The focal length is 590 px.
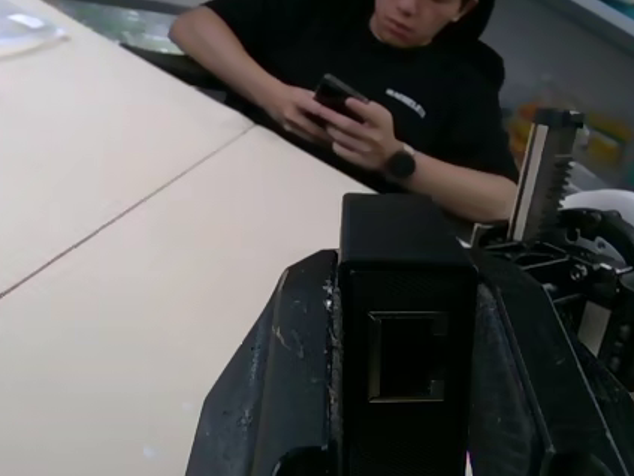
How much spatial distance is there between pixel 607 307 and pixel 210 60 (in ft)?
2.880

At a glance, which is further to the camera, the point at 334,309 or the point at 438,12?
the point at 438,12

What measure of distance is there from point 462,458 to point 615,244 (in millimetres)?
107

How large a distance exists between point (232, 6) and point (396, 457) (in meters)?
1.029

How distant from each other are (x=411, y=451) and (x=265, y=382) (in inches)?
1.25

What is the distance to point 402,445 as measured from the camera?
0.085 m

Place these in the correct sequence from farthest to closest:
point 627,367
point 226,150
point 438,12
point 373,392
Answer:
point 438,12 → point 226,150 → point 627,367 → point 373,392

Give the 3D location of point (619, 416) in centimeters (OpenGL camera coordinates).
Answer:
(3.2, -1.9, -6.1)

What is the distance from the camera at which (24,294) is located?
278mm

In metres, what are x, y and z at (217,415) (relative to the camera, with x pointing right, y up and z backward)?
(-0.011, -0.020, -0.066)

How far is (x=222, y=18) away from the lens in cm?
98.7

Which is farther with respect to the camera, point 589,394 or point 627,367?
point 627,367

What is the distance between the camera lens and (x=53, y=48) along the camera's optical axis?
0.562m

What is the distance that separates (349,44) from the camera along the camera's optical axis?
1.023m

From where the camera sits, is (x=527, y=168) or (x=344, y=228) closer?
(x=344, y=228)

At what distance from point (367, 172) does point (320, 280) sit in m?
0.781

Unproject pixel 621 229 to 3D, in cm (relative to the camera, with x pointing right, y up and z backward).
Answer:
(8.7, 0.2, -16.6)

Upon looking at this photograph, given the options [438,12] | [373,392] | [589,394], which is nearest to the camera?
[589,394]

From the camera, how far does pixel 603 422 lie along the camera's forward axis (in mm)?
60

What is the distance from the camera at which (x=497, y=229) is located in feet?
0.587

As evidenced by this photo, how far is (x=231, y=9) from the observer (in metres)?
1.004

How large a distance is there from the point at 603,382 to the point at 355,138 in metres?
0.780

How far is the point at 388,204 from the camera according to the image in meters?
0.108
